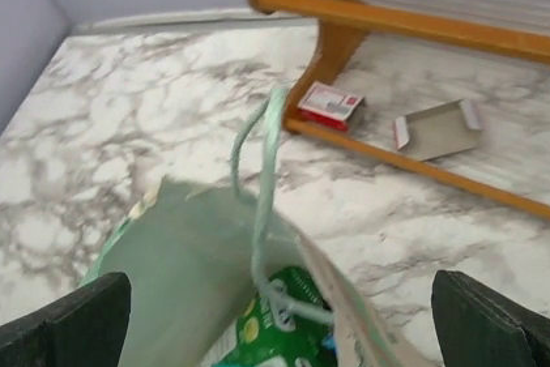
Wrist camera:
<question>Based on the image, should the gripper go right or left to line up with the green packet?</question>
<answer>left</answer>
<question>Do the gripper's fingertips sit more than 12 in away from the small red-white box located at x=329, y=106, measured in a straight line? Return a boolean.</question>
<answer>true</answer>
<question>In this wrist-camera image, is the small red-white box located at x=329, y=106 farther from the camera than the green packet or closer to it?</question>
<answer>farther</answer>
